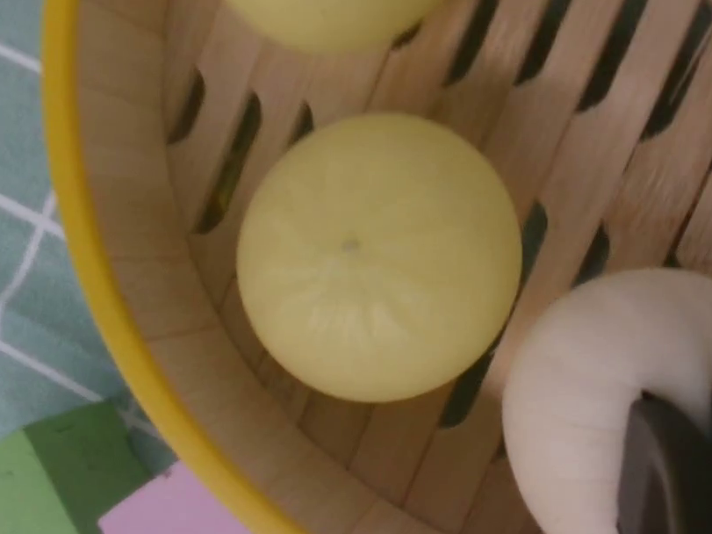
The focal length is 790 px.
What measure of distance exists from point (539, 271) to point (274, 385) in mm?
63

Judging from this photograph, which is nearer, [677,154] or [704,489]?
[704,489]

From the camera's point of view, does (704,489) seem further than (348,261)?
No

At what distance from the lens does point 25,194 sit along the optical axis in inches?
9.19

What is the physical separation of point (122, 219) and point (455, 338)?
0.073m

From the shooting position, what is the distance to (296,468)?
0.162 meters

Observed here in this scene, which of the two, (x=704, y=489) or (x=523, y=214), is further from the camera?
(x=523, y=214)

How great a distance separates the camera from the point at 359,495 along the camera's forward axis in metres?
0.167

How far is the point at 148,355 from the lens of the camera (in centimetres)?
15.4

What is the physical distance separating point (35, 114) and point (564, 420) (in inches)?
7.11

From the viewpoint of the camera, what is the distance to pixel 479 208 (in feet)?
0.466

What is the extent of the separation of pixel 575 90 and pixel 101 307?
103 millimetres

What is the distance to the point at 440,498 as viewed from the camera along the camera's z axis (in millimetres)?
169

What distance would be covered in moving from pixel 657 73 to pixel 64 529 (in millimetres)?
165

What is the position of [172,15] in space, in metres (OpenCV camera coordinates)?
(-0.042, -0.057, 0.183)

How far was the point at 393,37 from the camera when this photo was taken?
162mm

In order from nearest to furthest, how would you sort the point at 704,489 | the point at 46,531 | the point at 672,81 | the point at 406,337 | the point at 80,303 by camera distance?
1. the point at 704,489
2. the point at 406,337
3. the point at 672,81
4. the point at 46,531
5. the point at 80,303

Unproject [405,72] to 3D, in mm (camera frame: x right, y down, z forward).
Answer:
(11, -42, 172)

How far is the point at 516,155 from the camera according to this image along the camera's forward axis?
0.543 ft

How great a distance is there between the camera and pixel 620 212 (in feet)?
0.524

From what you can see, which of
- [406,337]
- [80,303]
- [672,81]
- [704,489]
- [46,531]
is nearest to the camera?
[704,489]

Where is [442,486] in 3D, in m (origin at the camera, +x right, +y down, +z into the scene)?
(0.019, 0.047, 0.169)

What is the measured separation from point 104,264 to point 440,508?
0.279 feet
